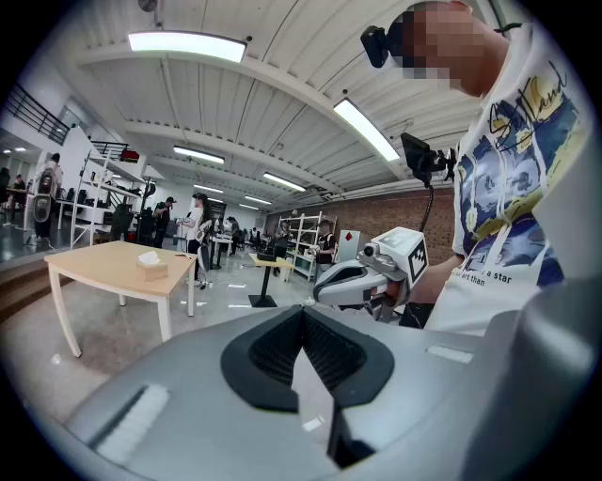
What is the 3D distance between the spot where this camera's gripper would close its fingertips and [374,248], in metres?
0.164

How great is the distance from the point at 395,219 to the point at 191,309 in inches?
145.51

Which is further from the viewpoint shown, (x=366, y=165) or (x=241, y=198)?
(x=241, y=198)

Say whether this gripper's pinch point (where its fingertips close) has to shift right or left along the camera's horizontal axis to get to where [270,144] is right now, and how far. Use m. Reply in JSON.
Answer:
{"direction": "left", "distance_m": 0.598}

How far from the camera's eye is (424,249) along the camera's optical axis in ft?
0.596

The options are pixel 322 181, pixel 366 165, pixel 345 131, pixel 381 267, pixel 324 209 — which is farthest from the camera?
pixel 324 209

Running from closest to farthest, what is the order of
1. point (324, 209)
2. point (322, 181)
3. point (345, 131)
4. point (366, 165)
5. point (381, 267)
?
point (381, 267), point (345, 131), point (366, 165), point (322, 181), point (324, 209)

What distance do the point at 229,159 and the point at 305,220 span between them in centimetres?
297.2

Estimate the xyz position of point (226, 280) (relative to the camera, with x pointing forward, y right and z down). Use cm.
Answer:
(264.3, -151.3, 85.6)

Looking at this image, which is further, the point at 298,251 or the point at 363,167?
the point at 298,251

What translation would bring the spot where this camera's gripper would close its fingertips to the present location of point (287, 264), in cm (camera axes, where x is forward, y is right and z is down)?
(199.2, -20.4, 33.6)

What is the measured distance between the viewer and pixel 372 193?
302.7 cm

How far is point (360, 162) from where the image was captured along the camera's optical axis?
2498mm

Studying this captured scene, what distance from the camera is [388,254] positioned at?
20.2 centimetres

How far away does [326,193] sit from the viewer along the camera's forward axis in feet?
13.362

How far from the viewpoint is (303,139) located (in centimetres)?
219.6

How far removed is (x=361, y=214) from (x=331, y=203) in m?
1.221

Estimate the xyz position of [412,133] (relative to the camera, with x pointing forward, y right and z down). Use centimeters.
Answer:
(139.3, 156.1, -146.5)

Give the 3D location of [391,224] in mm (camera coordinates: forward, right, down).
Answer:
(2681, 1924, -308)

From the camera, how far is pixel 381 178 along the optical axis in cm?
288.7

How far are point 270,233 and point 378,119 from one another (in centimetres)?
511.4

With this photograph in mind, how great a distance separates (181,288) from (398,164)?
4.319m

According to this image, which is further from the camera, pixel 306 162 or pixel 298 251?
pixel 298 251

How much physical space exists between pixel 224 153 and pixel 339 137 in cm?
272.4

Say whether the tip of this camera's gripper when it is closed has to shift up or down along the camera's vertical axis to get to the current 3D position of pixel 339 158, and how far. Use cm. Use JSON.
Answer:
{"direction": "up", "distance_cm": 167.1}

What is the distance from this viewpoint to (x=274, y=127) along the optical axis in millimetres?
1967

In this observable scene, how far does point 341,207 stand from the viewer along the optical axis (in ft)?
12.954
